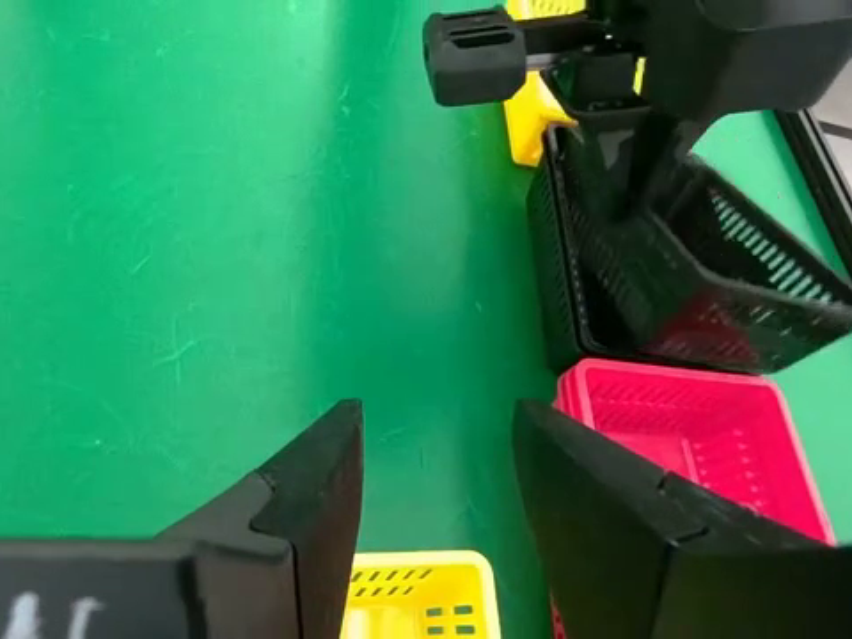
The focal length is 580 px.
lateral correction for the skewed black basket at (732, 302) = Right.
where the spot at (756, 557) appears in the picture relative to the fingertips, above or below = Below.
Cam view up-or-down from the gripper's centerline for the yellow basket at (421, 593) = Down.
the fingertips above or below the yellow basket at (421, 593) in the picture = Above.
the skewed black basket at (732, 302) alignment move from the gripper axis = Right: 13.3 cm; down: 2.0 cm.
